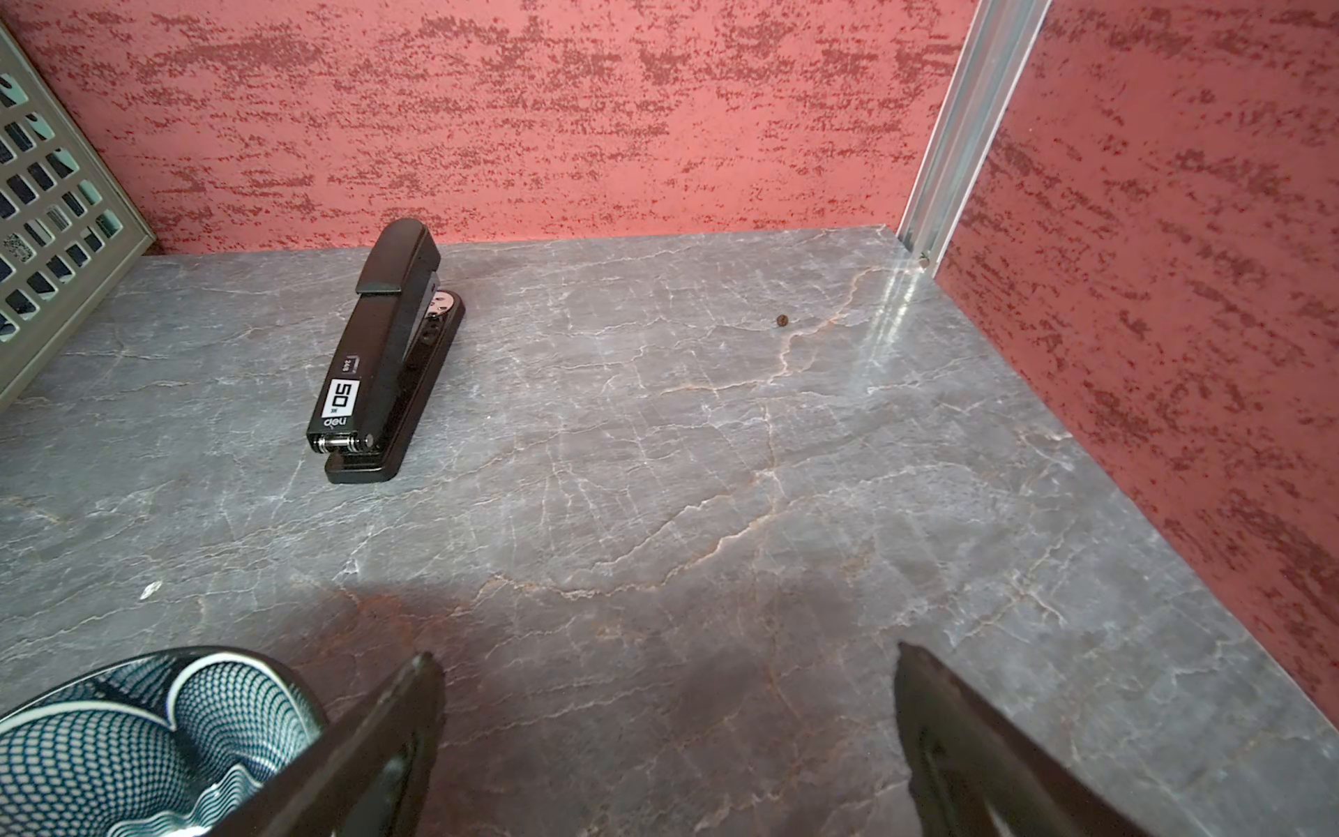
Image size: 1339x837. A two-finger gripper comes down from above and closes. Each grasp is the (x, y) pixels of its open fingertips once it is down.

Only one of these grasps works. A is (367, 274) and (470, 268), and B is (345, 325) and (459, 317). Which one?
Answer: B

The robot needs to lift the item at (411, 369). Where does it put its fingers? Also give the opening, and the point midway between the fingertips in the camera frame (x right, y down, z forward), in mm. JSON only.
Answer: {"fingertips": [[329, 349], [455, 355]], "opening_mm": 73, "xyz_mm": [-152, -30, 264]}

